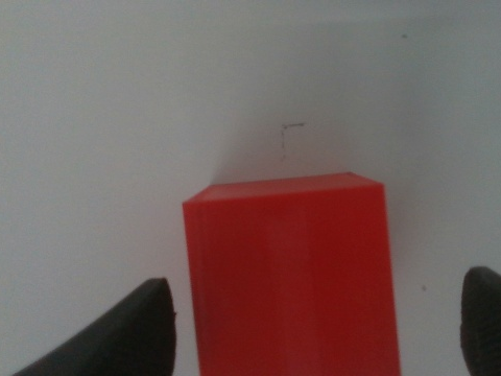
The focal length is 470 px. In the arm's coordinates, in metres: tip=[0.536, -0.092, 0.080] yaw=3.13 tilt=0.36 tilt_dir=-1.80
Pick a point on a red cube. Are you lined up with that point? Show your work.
Red cube: at (288, 274)
Where the gripper would land: (326, 304)
Gap right in the image ≈ -0.010 m
Gap up in the image ≈ 0.009 m
Image right, in the arm's axes = (cos(yaw), sin(yaw)) = (cos(3.13), sin(3.13)) = (-1.000, 0.012)
Image up, in the arm's axes = (-sin(yaw), cos(yaw)) = (-0.012, -1.000)
Move = gap right × image right + gap up × image up = -0.010 × (-1.000, 0.012) + 0.009 × (-0.012, -1.000) = (0.010, -0.009) m
Target = tip + move = (0.536, -0.092) + (0.010, -0.009) = (0.546, -0.101) m
Distance to move = √(0.010² + (-0.009)²) = 0.013 m
Lined up (within 0.02 m)? 0.013 < 0.02, so yes
